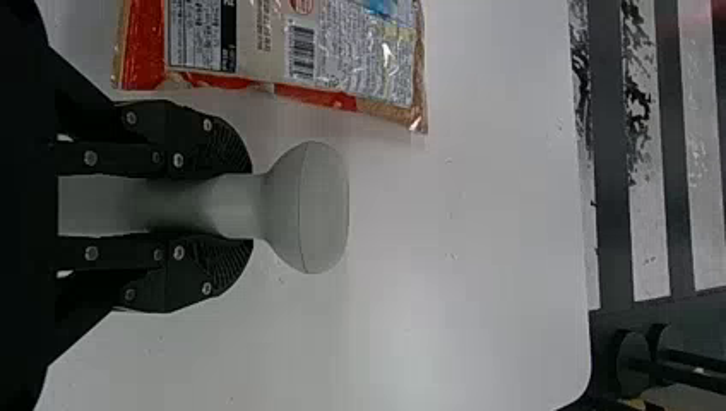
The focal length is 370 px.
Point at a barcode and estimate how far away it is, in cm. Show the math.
Location: (300, 40)
Edge pixels: (301, 28), (301, 79)
Size in pixels = 79 - 28 = 51 px
Real size ≈ 3.2 cm
Depth = focal length * real size / size in pixels = 370 * 3.2 / 51 = 23.2 cm
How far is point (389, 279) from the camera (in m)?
0.313
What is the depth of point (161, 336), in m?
0.229
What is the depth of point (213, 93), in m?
0.252
